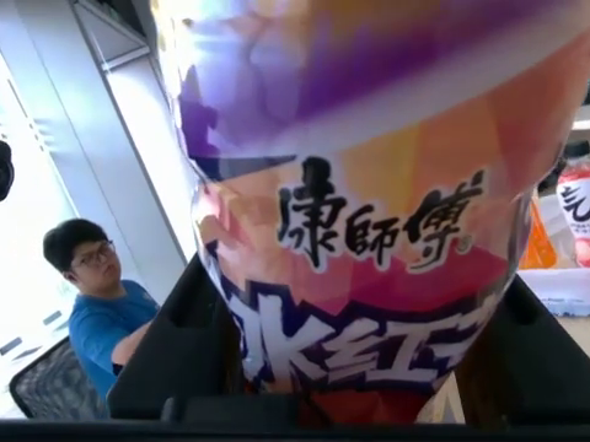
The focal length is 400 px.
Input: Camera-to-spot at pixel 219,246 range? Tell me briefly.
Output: I'd say 6.6 cm.
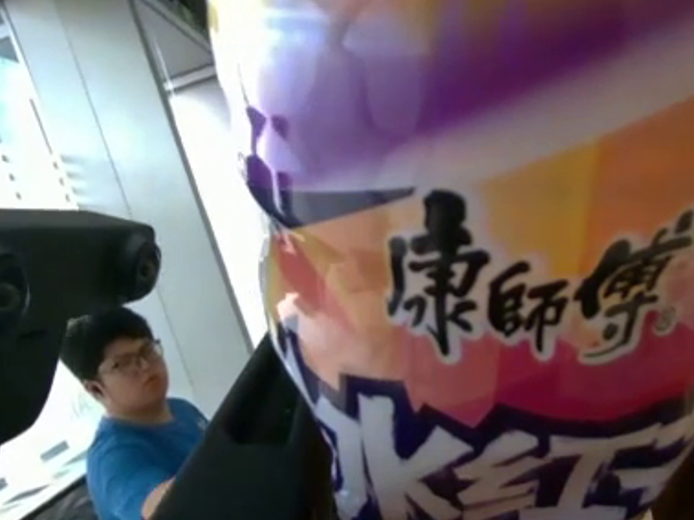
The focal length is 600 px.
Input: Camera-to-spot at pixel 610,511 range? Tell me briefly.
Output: I'd say 6.8 cm.
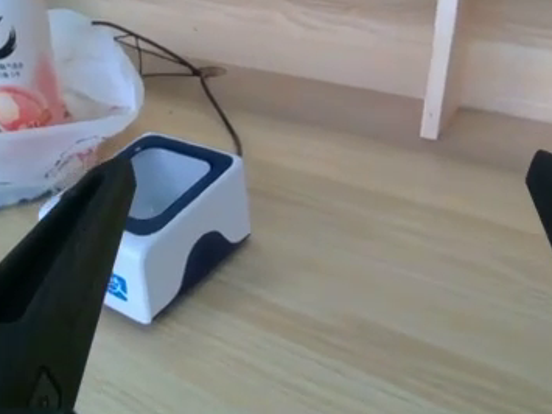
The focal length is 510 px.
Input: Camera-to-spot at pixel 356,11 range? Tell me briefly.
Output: I'd say 57.3 cm.
